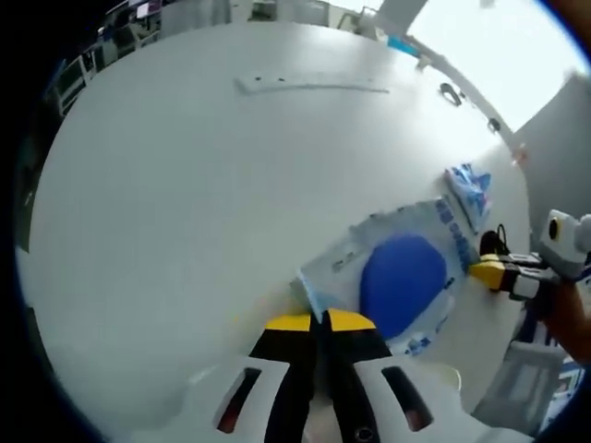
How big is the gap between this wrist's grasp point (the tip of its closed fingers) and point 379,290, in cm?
5.2

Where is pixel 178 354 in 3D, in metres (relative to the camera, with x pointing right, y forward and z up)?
(-0.096, 0.092, -0.091)

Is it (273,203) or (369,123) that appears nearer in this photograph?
(273,203)

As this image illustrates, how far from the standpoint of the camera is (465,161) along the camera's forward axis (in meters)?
0.314

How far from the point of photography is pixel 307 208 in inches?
6.33

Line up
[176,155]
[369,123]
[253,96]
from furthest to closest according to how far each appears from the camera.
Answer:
[369,123], [253,96], [176,155]

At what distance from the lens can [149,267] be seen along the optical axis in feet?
0.350

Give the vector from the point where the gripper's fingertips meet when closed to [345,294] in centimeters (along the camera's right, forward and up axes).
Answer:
(2.5, 0.6, 0.3)

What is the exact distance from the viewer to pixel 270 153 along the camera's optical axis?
0.171 metres

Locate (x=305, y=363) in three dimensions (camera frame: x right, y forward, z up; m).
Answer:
(-0.003, 0.064, -0.053)

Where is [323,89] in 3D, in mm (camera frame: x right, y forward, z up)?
(15, 241, 205)

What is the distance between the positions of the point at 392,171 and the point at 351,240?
114 millimetres

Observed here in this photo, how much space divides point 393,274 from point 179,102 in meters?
0.303

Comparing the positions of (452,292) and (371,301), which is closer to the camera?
(371,301)

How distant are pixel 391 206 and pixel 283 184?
0.358ft

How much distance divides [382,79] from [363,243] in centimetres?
41.8

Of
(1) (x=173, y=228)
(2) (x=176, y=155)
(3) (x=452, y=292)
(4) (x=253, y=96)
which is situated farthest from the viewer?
(4) (x=253, y=96)

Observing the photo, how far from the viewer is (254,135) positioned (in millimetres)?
174

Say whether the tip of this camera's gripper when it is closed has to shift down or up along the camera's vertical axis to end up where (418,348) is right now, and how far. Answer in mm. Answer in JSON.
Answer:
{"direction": "down", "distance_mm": 60}

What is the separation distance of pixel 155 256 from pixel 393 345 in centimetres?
19.9

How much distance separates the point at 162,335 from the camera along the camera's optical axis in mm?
93

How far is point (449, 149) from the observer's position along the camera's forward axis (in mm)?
299

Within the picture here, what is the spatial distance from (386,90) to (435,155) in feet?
0.575

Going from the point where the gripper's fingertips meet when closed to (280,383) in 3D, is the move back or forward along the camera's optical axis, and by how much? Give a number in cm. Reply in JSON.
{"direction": "back", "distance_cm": 7.5}

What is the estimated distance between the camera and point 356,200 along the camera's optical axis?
178 mm

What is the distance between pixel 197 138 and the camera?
155 mm
